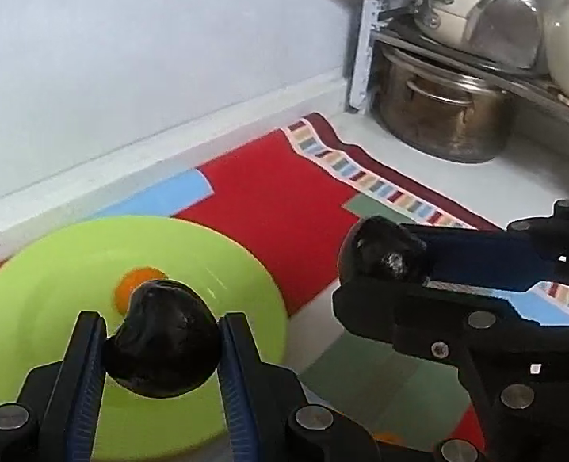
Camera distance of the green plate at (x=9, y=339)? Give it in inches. 11.2 inches
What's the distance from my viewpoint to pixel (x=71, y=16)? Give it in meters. 0.305 meters
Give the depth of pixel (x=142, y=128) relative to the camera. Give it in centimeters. 41.6 centimeters
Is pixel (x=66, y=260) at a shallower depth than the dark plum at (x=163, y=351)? No
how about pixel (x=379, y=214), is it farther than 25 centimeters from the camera Yes
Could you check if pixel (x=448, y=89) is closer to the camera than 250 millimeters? No
